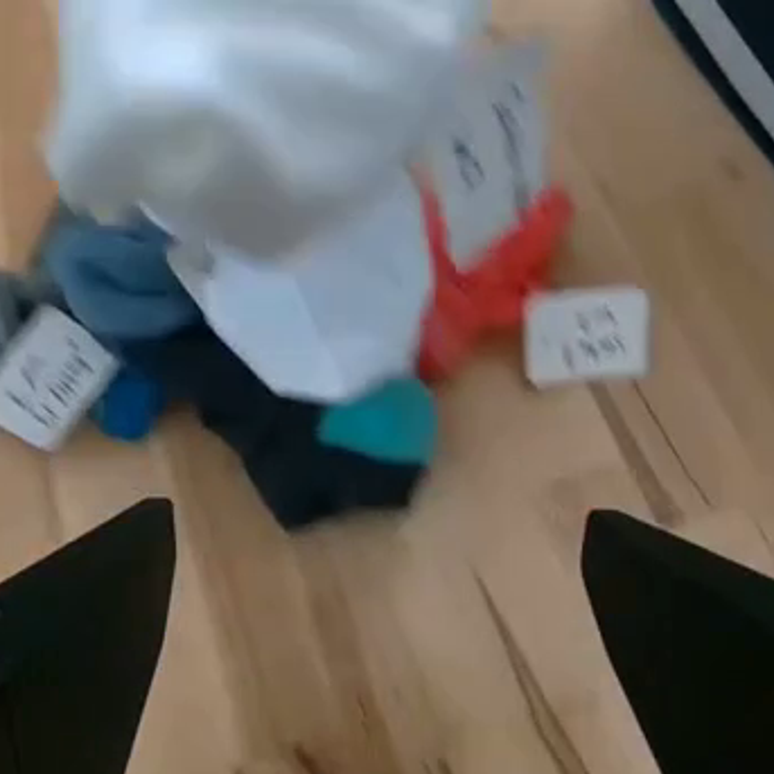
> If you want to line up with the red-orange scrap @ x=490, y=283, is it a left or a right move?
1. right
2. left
1. right
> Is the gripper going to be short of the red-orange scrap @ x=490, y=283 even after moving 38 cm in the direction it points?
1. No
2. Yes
1. No
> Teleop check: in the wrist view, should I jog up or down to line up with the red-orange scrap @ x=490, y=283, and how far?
Up by 0.3 cm.
